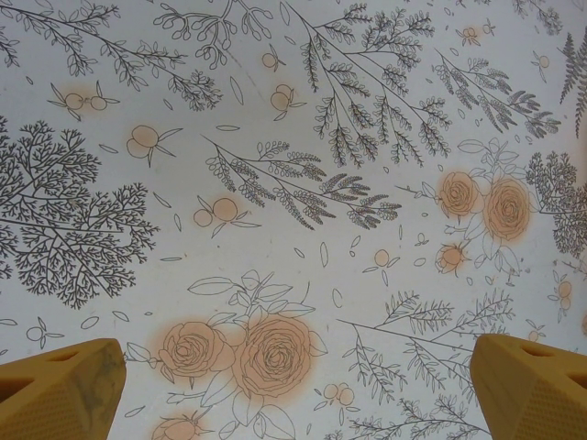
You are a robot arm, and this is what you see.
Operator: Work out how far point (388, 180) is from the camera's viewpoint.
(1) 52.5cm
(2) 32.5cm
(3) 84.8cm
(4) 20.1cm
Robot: 4
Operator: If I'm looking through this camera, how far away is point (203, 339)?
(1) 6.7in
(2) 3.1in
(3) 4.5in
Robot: 1
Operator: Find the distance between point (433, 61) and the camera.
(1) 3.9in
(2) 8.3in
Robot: 2
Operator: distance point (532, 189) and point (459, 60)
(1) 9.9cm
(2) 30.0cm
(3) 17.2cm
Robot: 1
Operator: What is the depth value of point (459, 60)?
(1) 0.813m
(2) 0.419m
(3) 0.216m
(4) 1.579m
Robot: 3
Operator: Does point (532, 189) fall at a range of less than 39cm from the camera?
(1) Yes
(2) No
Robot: 1
